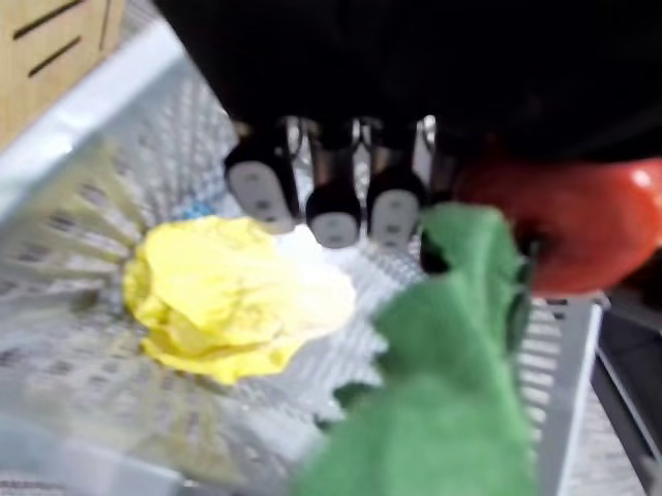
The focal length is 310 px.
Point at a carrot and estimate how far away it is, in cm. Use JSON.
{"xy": [584, 222], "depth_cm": 7.4}
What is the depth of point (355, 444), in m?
0.059
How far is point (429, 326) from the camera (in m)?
0.066
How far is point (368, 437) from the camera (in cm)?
5.8
